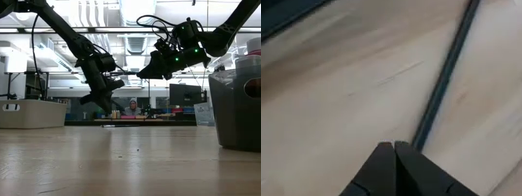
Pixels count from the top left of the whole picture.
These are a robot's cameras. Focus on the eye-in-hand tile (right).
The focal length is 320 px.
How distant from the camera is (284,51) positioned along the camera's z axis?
14.3cm

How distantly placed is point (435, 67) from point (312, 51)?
6.4 cm

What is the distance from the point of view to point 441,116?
0.170 metres

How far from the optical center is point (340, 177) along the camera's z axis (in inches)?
5.92

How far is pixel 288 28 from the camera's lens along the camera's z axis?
14.3 centimetres

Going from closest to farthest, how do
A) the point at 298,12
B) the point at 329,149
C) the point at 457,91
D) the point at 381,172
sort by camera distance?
the point at 381,172 < the point at 298,12 < the point at 329,149 < the point at 457,91

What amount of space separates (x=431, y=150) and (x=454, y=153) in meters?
0.014

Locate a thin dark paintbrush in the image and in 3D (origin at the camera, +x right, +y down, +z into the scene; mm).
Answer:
(449, 57), at (31, -22, 171)

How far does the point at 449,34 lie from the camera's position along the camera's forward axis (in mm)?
173

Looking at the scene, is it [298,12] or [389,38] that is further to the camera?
[389,38]

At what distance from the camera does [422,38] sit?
16.7 cm

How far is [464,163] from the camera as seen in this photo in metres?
0.174

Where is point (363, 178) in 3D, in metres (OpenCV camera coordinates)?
(-0.007, 0.020, 0.076)

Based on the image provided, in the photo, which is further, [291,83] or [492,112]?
[492,112]

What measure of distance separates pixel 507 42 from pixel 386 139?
9.1cm

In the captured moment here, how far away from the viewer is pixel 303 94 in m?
0.145

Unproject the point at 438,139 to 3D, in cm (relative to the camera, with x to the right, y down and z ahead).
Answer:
(2.5, 2.2, 16.9)

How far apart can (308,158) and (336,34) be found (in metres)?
0.061
